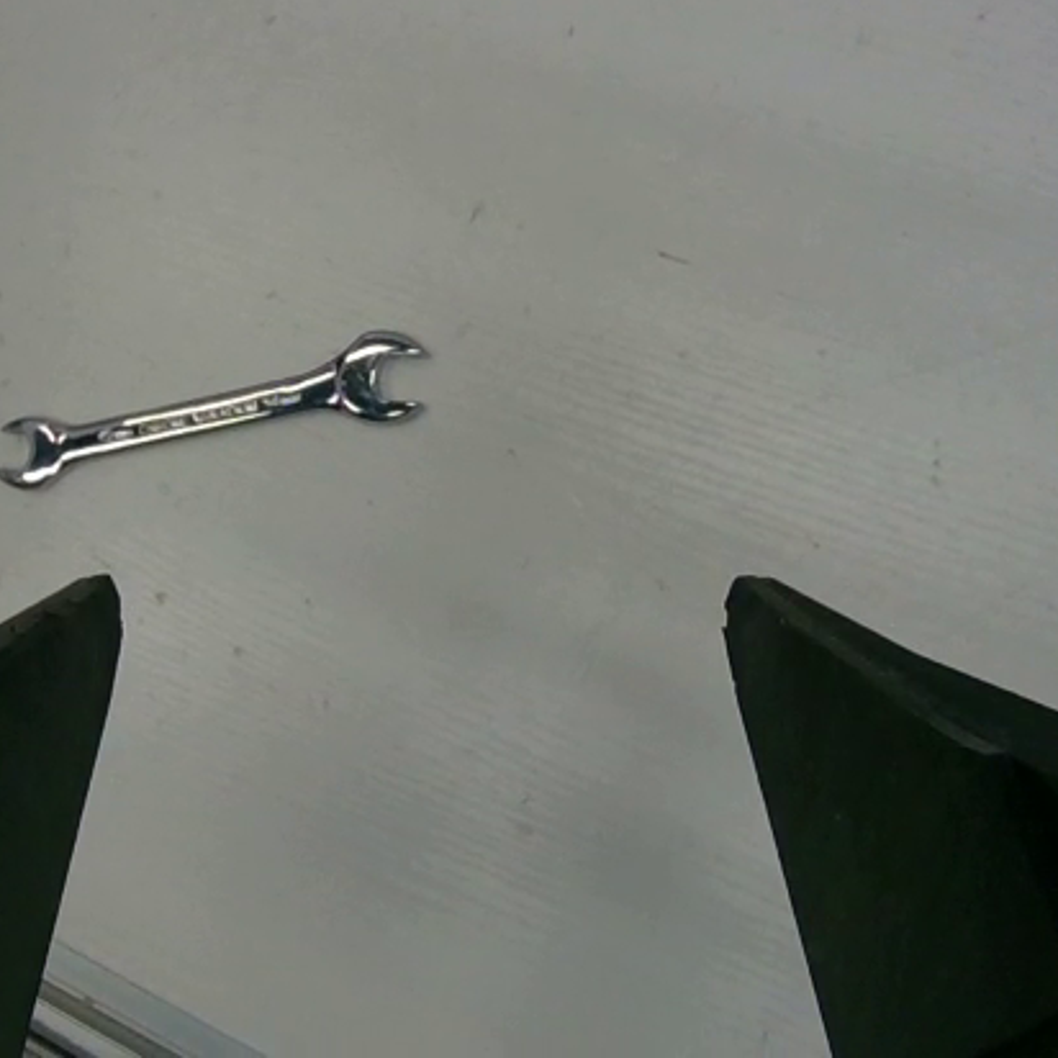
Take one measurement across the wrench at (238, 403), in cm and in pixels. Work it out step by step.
Real size ~ 12.2 cm
Endpoints: (29, 442), (379, 377)
Size in pixels = sqrt((379 - 29)**2 + (442 - 377)**2) = 356 px
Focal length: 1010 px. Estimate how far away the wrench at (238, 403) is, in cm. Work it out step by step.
Depth = focal length * real size / size in pixels = 1010 * 12.2 / 356 = 34.6 cm
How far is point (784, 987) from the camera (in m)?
0.277
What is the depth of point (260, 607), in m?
0.318
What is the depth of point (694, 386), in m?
0.300
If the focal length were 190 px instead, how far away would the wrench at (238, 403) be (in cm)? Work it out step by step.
Depth = focal length * real size / size in pixels = 190 * 12.2 / 356 = 6.5 cm
